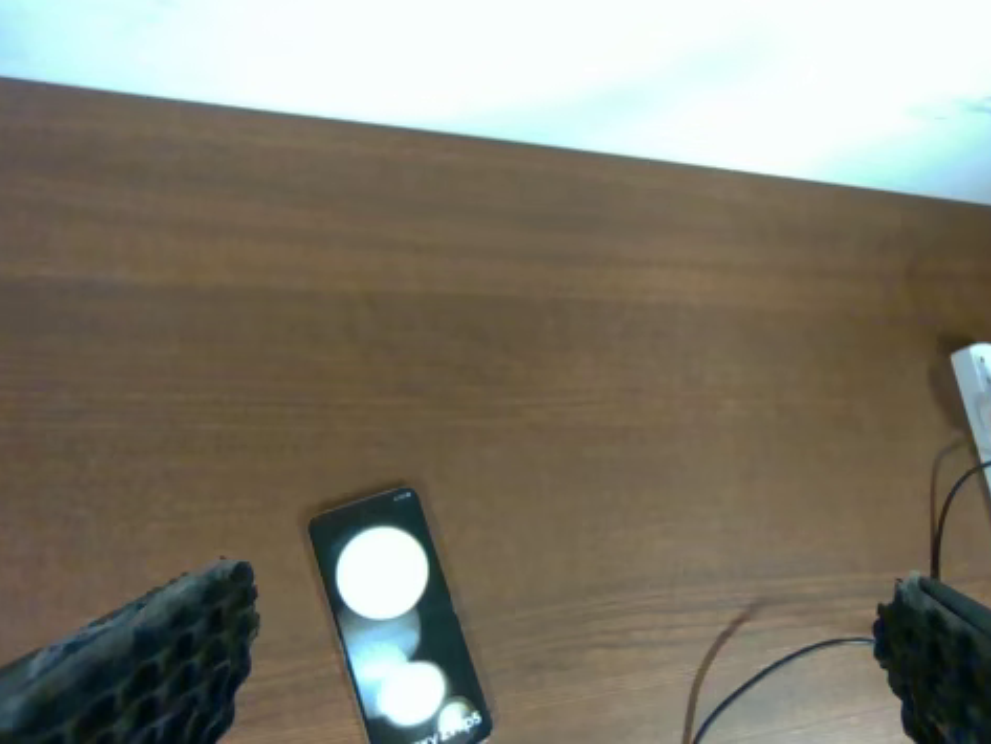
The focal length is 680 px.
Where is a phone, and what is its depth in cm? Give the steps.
Location: (388, 598)
Edges: (342, 646), (453, 609)
Size in the image = √((453 - 342)² + (646 - 609)²) = 117 px
True size ≈ 7.0 cm
Distance from the camera = focal length × true size / size in the image = 680 × 7.0 / 117 = 40.7 cm
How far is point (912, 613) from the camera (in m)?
0.094
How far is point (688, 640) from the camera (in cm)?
49.3
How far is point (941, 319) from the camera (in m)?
0.717
